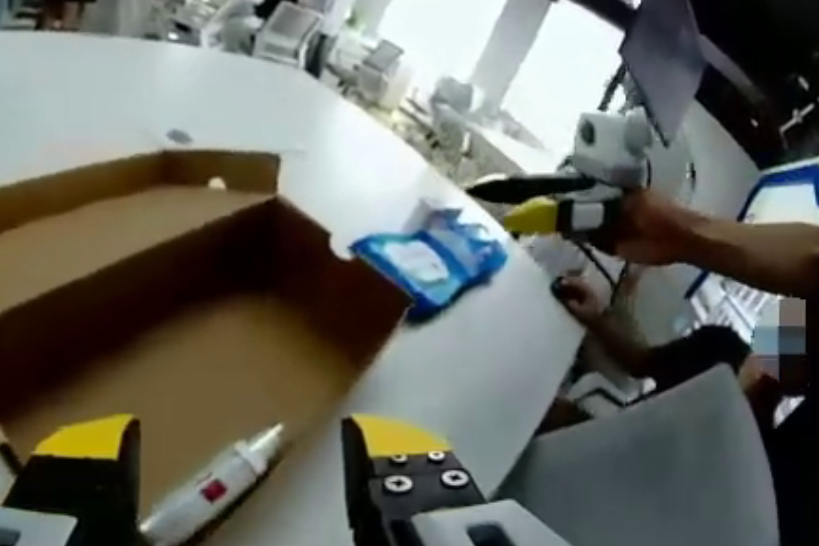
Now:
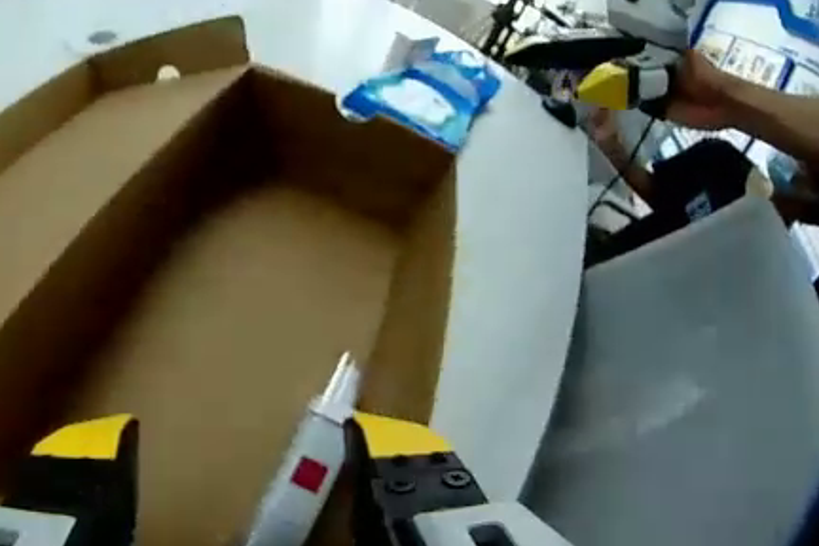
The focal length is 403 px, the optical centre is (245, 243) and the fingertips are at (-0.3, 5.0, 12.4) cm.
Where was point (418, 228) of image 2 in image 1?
[368, 363]
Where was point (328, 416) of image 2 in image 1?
[248, 460]
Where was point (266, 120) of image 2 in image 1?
[276, 240]
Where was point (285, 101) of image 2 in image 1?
[295, 230]
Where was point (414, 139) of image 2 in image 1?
[385, 283]
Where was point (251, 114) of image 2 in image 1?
[266, 233]
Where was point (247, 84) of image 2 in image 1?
[270, 209]
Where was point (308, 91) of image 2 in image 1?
[310, 226]
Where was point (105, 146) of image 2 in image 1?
[148, 219]
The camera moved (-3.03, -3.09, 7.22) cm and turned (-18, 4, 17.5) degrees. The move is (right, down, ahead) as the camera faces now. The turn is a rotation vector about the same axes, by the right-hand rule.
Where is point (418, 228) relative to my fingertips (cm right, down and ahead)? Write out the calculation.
Match in image 1: (368, 363)
Lens distortion: small
Without the rotation = (368, 363) rotated by (18, -4, -17.5) degrees = (345, 198)
Disparity in x = 345 - 418 = -73 px
Pixels from centre = 345 - 245 = 100 px
Depth = (focal length * move right - pixels from centre * move ahead) / disparity = (403 * (-3.03) - 100 * 7.22) / (-73) = (-1221.09 - 722) / (-73) = -1943.09 / (-73) = 26.6 cm
Right of the camera ≈ 12.2 cm
Down from the camera ≈ -1.1 cm
From the fingertips = (right, down, depth) - fingertips = (12.2, -1.1, 26.6) - (-0.3, 5.0, 12.4) = (12.5, -6.1, 14.2) cm
Would the fingertips close on that exact spot? no
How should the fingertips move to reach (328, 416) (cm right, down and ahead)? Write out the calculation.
Match in image 1: (248, 460)
Lens distortion: too large to triangulate
Depth by eye ≈ 18.1 cm
Right of the camera ≈ 4.1 cm
Down from the camera ≈ 8.4 cm
From the fingertips = (right, down, depth) - fingertips = (4.1, 8.4, 18.1) - (-0.3, 5.0, 12.4) = (4.4, 3.4, 5.7) cm
Would the fingertips close on that exact spot? no
